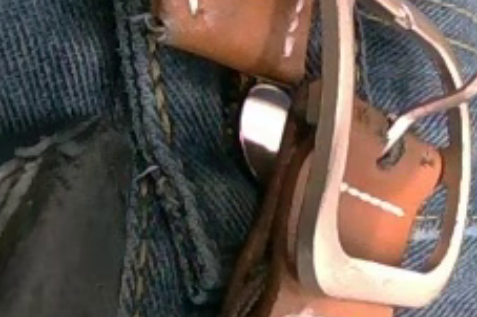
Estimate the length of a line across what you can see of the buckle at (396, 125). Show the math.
Physical size ≈ 4.7 cm
Edge pixels: (380, 304), (408, 3)
Size in pixels = sqrt((408 - 380)^2 + (304 - 3)^2) = 302 px
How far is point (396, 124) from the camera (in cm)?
12.2
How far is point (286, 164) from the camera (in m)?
0.106
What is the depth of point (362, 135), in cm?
11.3
